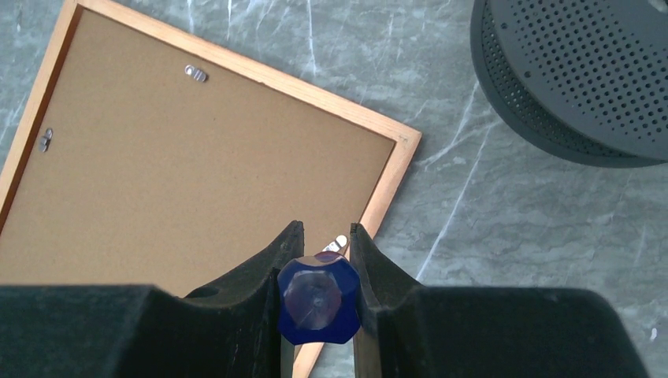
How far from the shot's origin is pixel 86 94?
308 mm

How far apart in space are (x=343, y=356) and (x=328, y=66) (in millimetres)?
233

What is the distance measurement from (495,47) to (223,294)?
0.255 metres

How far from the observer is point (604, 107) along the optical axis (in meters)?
0.178

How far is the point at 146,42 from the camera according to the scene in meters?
0.300

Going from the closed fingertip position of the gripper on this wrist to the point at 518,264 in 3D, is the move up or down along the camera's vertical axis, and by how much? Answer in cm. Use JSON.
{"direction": "down", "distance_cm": 3.8}

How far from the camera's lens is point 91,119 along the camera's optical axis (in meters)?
0.309

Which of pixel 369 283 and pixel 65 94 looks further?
pixel 65 94

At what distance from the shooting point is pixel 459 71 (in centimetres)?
25.5

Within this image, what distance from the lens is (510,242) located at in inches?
9.80

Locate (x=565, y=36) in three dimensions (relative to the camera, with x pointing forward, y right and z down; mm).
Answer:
(182, 121, -81)

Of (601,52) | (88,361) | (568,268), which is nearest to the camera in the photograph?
(88,361)

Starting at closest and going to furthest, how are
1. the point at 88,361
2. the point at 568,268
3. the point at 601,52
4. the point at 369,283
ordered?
the point at 88,361 → the point at 369,283 → the point at 601,52 → the point at 568,268

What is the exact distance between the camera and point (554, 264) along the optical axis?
24.3 centimetres

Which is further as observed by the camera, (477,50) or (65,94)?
(65,94)

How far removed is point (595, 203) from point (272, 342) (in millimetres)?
253

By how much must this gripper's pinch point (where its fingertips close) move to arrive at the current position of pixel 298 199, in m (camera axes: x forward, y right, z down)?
(0.130, -0.028, -0.009)

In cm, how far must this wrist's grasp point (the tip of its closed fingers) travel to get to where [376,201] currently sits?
10.7

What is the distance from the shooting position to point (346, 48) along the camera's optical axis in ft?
0.890

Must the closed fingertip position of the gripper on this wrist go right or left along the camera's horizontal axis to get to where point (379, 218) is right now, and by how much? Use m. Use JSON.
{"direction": "right", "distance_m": 0.034}

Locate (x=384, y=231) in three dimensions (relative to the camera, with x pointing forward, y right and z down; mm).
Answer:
(266, 35, 35)

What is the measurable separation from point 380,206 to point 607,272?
0.542ft

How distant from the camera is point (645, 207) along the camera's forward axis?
232 mm

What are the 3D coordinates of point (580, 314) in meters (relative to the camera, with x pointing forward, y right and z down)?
(0.032, 0.023, 0.012)

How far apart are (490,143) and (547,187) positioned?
51 mm

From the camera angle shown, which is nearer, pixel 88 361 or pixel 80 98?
pixel 88 361

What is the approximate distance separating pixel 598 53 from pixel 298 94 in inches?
7.47
